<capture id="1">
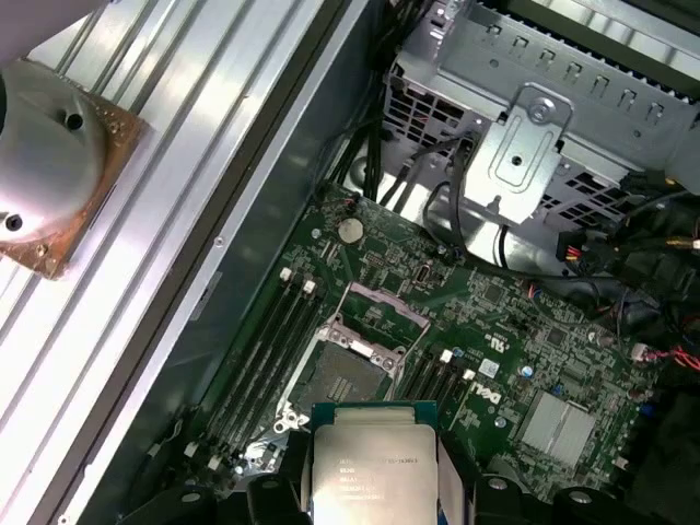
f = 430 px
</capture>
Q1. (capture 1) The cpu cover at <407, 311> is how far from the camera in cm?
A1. 34.0

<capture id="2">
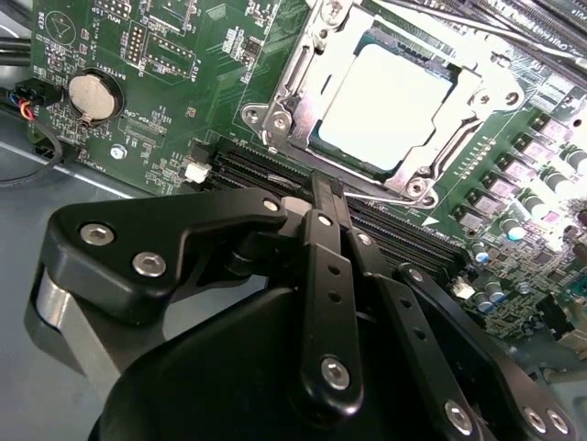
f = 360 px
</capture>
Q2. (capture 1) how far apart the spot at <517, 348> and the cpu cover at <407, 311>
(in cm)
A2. 9.1

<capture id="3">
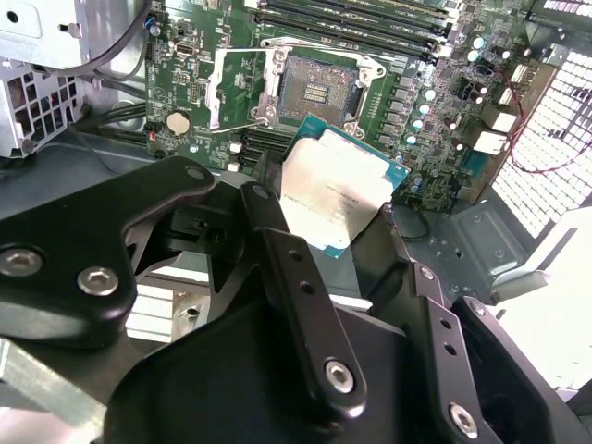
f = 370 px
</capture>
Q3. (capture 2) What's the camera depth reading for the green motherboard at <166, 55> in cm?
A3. 15.0

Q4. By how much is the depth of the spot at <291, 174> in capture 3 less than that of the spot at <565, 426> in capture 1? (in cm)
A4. 17.9

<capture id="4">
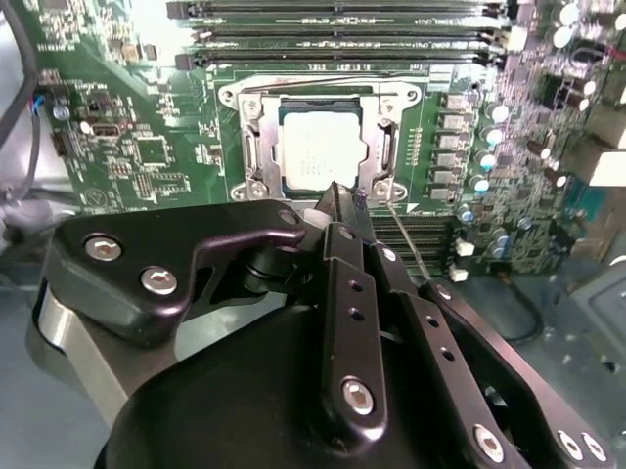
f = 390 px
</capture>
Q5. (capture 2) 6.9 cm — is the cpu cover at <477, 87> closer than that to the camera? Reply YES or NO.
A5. NO.

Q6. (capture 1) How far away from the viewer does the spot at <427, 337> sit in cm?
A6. 33.8

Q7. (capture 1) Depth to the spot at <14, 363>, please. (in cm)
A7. 35.8

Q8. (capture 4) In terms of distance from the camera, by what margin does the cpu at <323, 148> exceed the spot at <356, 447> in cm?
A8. 14.5

